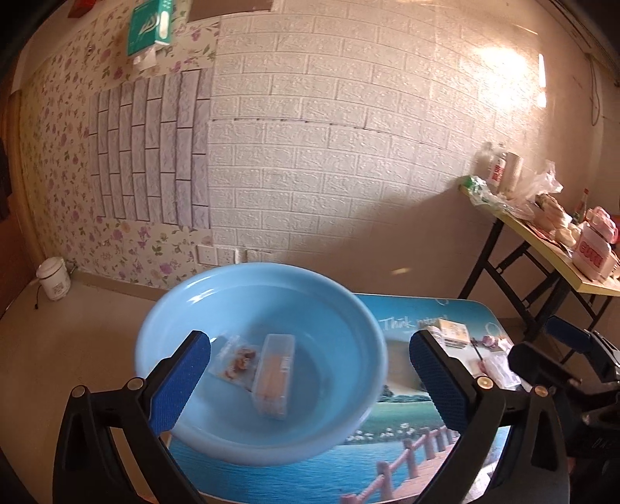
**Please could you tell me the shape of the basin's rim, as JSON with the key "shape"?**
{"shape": "round"}

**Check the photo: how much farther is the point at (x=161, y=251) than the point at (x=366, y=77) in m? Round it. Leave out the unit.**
0.36

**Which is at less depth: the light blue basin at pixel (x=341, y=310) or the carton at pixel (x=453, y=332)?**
light blue basin

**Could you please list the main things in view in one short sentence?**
In view are a blue basin holding a clear plastic box and a small clear bag, a table with a scenic picture on top, a cluttered side table, a green box on the wall and black gripper jaws.

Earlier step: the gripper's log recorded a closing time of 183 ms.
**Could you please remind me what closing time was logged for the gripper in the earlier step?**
183 ms

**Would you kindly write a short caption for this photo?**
A robot gripper reaches towards a basin on a table in a room with patterned walls.

